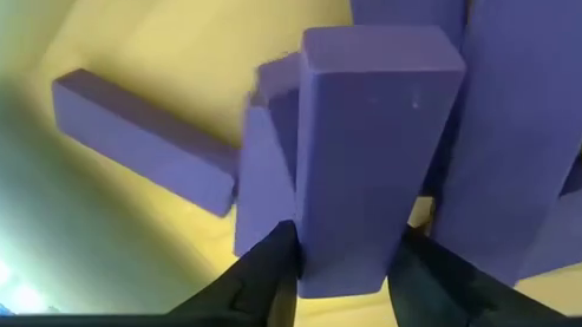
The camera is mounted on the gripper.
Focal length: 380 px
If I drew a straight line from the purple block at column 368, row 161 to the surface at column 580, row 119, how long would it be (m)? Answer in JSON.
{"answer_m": 0.040}

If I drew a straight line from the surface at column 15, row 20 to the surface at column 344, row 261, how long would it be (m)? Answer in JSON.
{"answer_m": 0.137}

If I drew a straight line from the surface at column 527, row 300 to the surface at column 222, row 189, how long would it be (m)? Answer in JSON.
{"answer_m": 0.093}

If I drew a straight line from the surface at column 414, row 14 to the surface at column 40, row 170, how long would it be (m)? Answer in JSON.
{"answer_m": 0.159}

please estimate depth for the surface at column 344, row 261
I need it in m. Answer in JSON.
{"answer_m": 0.094}

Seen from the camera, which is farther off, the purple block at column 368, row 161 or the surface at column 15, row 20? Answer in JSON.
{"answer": "surface at column 15, row 20"}

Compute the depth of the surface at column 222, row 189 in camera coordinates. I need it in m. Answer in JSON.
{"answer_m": 0.129}

